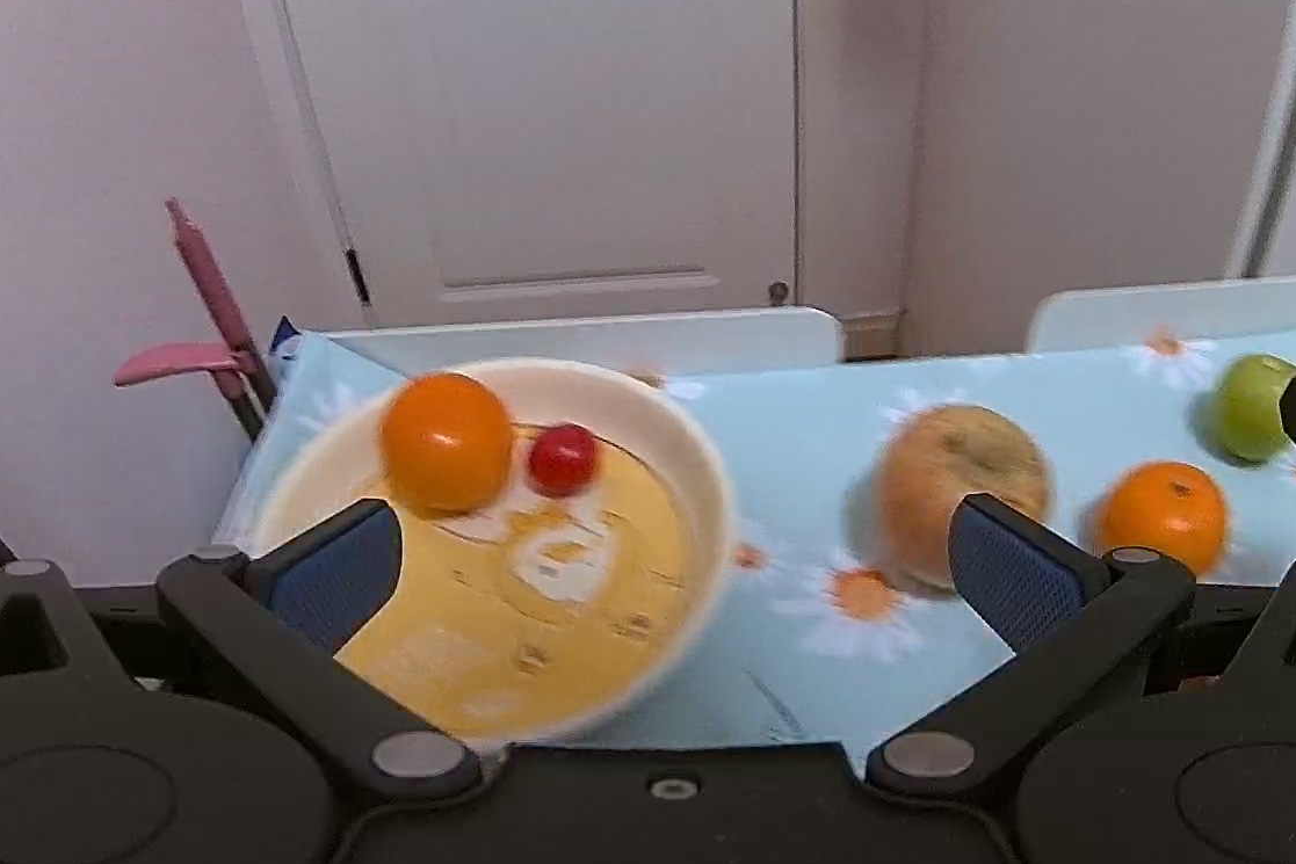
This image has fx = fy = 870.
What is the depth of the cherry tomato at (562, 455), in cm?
38.1
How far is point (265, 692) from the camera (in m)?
0.07
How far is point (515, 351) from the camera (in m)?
0.42
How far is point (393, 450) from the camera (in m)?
0.35
